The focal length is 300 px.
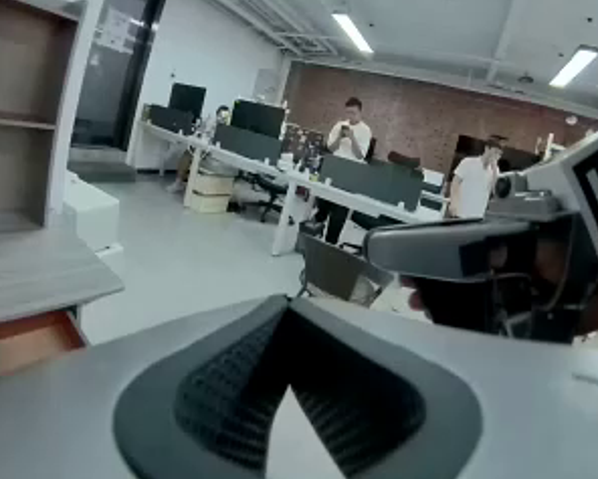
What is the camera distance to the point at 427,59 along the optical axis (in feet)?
13.24

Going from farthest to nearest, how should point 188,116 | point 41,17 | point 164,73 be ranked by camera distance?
point 164,73 > point 188,116 > point 41,17

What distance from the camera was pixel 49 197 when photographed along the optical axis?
66.6cm

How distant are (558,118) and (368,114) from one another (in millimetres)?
3116

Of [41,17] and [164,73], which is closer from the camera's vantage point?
[41,17]

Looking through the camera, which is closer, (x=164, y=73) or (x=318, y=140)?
(x=318, y=140)

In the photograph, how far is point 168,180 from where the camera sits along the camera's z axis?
3.92m

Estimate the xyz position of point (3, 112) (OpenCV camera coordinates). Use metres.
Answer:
(-0.770, -0.272, 0.537)

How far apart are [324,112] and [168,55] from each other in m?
2.78

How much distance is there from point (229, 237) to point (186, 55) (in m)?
2.61

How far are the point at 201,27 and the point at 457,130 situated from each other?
4.24m

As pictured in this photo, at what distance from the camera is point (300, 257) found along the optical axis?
295.4 centimetres

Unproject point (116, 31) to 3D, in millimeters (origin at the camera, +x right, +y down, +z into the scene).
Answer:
(-2220, -2366, 2673)

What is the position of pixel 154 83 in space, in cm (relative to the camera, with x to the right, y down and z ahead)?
(-184.7, -188.8, 323.1)

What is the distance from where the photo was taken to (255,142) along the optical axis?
267.0cm

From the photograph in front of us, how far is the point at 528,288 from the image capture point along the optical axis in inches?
6.92

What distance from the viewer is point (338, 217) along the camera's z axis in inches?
124.58

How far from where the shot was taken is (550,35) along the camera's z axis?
2.26 meters

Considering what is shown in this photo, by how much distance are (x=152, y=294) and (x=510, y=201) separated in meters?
1.95

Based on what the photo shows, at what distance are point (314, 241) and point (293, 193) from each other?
122.7cm

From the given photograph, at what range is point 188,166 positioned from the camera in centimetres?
356.1

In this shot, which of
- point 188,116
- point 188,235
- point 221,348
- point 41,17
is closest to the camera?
point 221,348

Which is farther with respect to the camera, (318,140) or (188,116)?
(188,116)
